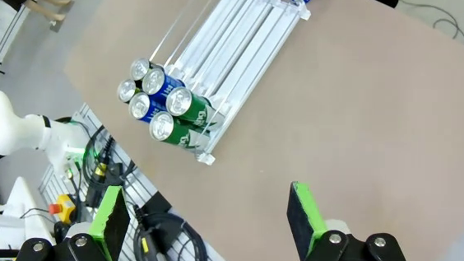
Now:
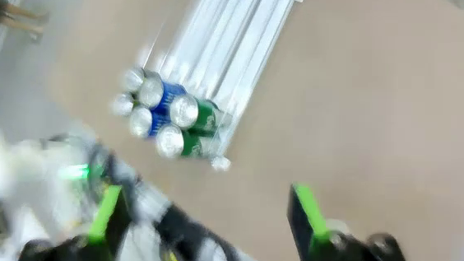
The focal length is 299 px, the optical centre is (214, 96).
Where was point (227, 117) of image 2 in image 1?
[218, 116]
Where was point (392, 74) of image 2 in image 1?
[381, 97]
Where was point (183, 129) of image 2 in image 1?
[175, 118]
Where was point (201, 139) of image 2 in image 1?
[190, 132]
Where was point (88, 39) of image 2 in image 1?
[105, 28]
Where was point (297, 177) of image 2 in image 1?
[276, 183]
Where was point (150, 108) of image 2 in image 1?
[150, 95]
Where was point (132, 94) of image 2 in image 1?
[135, 82]
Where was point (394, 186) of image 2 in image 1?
[369, 205]
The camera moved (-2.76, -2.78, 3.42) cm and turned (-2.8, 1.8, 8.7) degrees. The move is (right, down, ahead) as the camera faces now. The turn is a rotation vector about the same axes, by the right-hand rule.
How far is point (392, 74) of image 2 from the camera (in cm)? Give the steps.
Same point in image 1: (381, 97)
Lens distortion: too large to triangulate
Depth: about 44.8 cm
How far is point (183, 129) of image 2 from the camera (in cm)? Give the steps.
Same point in image 1: (175, 118)
Lens distortion: small
With the camera's turn undone = (175, 118) rotated by (2.8, -1.8, -8.7) degrees = (168, 110)
Disparity in y = 110 - 129 = -19 px
Pixels from centre = 110 - 96 = 14 px
Depth = (focal length * move down - pixels from centre * move ahead) / disparity = (299 * (-2.78) - 14 * 3.42) / (-19) = (-831.22 - 47.88) / (-19) = -879.1 / (-19) = 46.3 cm
